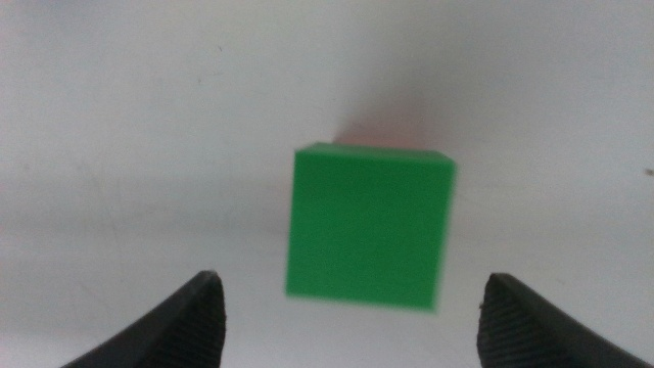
How much left-right adjustment before the fingers are lined up with the green cube near <369, 225>? From here, 0.7 cm to the right.
how much further does the gripper need to advance to be level with the green cube near <369, 225> 3.8 cm or so.
